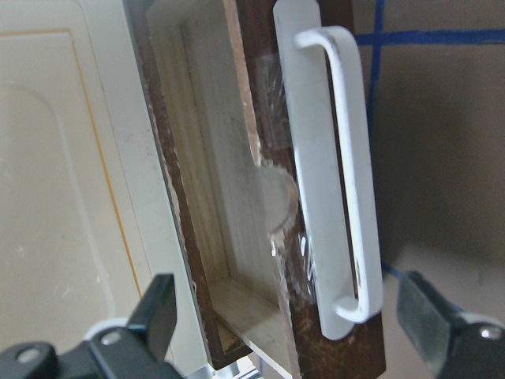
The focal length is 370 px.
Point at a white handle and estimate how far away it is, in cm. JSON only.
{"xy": [301, 31], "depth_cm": 18.7}
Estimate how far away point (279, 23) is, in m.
0.184
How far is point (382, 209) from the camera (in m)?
0.387
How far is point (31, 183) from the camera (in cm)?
24.7
